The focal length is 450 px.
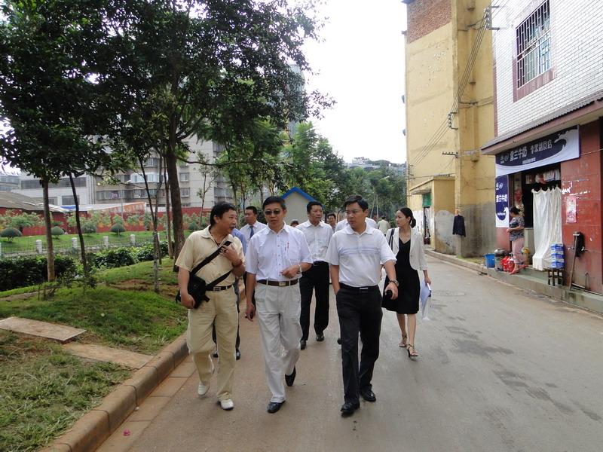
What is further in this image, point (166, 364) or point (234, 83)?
point (234, 83)

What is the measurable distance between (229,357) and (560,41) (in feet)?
34.0

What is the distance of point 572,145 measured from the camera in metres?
9.59

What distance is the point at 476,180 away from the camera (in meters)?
18.9

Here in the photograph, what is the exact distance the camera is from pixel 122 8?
7684mm

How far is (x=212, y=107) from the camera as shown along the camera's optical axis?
31.1 ft

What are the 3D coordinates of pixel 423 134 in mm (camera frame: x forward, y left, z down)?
(30750, -8366, -6255)

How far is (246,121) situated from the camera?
998 cm

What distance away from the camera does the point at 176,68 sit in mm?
8148

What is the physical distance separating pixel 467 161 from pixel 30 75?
1677 centimetres

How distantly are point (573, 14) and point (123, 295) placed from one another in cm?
1070

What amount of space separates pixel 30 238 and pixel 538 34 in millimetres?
33135

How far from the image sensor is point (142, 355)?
525cm

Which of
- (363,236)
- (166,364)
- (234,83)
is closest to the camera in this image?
(363,236)

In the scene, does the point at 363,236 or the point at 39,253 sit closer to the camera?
the point at 363,236

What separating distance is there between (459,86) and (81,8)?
16.4 meters

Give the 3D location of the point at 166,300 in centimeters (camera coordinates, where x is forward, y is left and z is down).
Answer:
(802, 241, 134)

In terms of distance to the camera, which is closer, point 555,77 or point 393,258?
point 393,258

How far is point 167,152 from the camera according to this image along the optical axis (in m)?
10.5

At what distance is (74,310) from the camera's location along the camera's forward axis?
6375 millimetres

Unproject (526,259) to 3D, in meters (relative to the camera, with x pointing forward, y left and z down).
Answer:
(12.21, -6.10, 0.91)

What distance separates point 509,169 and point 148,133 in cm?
1009

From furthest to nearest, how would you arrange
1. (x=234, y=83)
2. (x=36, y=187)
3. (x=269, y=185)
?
(x=36, y=187) > (x=269, y=185) > (x=234, y=83)
